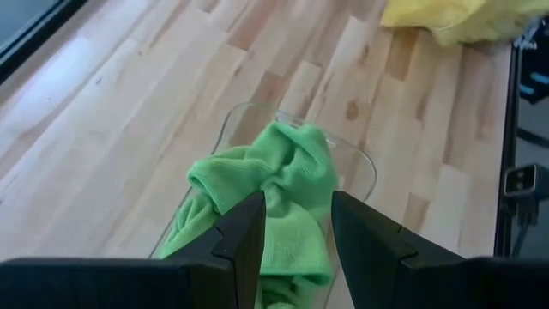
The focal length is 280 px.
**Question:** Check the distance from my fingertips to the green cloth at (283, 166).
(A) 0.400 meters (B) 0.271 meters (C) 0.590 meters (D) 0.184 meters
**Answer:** (D)

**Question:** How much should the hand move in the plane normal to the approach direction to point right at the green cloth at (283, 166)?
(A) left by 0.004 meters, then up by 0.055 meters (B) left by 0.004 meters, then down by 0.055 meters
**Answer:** (B)

